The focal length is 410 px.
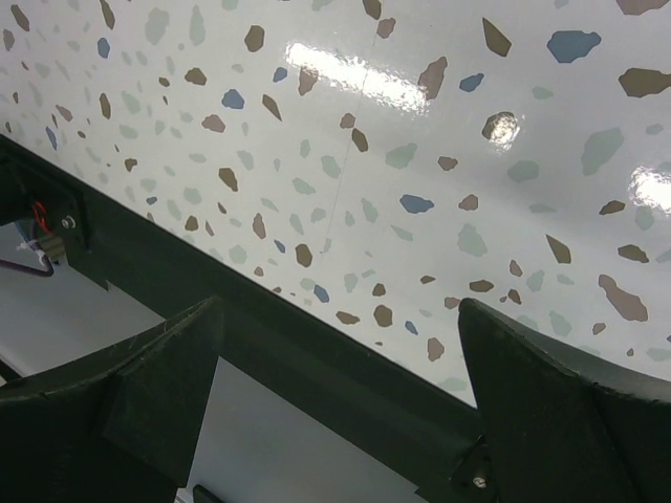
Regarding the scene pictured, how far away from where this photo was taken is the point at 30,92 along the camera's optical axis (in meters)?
0.365

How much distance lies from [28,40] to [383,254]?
33.9 cm

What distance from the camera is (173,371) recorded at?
0.346ft

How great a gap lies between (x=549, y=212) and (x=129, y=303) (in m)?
0.421

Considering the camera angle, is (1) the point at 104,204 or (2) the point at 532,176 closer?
(2) the point at 532,176

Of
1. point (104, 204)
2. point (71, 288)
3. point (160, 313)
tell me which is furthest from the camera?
point (71, 288)

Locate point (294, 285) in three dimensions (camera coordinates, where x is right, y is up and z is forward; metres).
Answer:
(-0.038, -0.021, 0.314)

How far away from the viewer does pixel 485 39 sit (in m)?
0.180

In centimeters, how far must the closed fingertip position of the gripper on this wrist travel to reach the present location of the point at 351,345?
16.9

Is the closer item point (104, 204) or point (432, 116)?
point (432, 116)

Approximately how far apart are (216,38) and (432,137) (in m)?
0.145

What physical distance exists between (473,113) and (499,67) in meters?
0.023

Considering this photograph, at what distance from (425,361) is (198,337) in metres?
0.197

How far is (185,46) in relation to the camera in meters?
0.261

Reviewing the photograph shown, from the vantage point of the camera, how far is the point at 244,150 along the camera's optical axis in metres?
0.276

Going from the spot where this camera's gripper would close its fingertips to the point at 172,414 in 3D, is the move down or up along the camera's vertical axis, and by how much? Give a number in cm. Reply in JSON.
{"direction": "down", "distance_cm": 2.2}

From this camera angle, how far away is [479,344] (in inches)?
4.95

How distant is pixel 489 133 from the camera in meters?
0.198

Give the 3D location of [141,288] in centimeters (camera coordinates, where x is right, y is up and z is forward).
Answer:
(-20.7, -3.2, 41.9)

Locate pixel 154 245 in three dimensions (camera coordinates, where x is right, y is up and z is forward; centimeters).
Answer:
(-17.3, 1.1, 37.6)

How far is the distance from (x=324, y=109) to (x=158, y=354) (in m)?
0.177

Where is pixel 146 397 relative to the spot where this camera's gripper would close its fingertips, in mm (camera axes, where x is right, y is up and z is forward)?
(-43, -13, -58)

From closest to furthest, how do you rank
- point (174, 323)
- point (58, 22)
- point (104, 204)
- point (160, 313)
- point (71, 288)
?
point (174, 323), point (58, 22), point (104, 204), point (160, 313), point (71, 288)

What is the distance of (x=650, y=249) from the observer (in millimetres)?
187

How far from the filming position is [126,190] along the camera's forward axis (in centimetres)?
36.3

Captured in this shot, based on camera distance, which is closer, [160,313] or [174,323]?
[174,323]

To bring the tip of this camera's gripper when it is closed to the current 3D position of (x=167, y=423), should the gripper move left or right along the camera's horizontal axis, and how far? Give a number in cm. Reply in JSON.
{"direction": "left", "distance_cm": 4.2}
